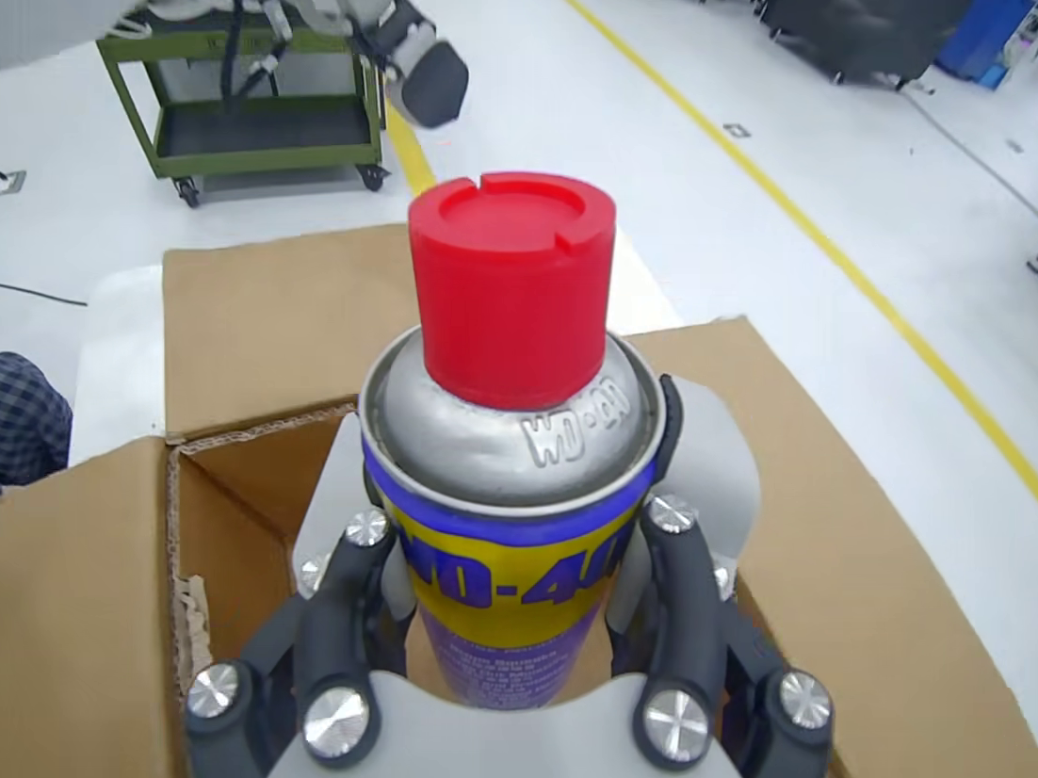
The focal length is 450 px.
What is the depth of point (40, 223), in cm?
116.0
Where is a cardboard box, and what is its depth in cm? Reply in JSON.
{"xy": [62, 764], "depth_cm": 14.4}
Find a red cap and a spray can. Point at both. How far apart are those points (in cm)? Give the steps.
Red cap: pixel (510, 256), depth ≈ 6.2 cm
Spray can: pixel (514, 426), depth ≈ 7.9 cm
Difference in the image plane ≈ 2.4 cm
Depth difference = 7.9 - 6.2 = 1.7 cm
Straight-line distance = sqrt(difference in the image plane^2 + depth difference^2) = sqrt(2.4^2 + 1.7^2) = 2.9 cm
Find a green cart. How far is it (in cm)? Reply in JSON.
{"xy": [326, 119], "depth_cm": 134.3}
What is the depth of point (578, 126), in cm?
185.0
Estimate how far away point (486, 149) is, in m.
1.67
